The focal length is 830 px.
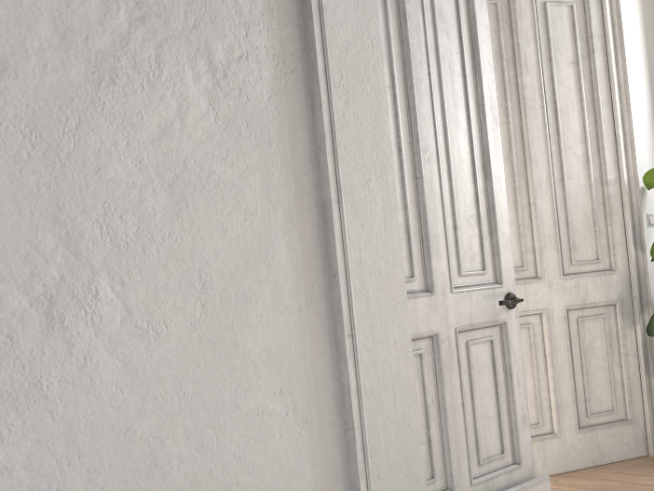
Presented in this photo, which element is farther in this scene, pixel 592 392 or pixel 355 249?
pixel 592 392

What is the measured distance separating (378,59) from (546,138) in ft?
4.90

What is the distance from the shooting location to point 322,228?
3136 millimetres

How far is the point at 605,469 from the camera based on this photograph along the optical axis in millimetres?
4389

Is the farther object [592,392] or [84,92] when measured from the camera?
[592,392]

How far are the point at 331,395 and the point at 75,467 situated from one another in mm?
996

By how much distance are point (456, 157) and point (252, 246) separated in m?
1.27

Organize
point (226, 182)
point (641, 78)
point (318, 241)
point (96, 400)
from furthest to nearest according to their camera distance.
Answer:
1. point (641, 78)
2. point (318, 241)
3. point (226, 182)
4. point (96, 400)

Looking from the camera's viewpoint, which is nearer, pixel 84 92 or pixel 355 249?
pixel 84 92

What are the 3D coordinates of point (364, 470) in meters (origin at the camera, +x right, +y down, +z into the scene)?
(0.14, 0.86, 3.14)

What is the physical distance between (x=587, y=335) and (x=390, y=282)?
1725 millimetres

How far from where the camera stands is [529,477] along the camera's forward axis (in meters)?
3.85

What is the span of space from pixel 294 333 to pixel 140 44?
1111 millimetres

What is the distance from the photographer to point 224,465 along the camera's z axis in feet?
9.00

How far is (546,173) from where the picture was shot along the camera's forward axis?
14.8 feet

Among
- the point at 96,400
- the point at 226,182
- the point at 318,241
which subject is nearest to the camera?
the point at 96,400

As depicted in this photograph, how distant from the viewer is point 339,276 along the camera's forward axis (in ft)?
10.2

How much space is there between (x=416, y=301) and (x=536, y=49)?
1.88 metres

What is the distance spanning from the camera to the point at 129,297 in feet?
8.50

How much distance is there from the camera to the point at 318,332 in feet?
10.1

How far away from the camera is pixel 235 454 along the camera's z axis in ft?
9.10

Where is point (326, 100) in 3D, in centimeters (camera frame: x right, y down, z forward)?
(0, -56, 321)

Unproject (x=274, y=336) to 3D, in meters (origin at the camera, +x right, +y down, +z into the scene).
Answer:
(-0.19, 0.32, 2.94)
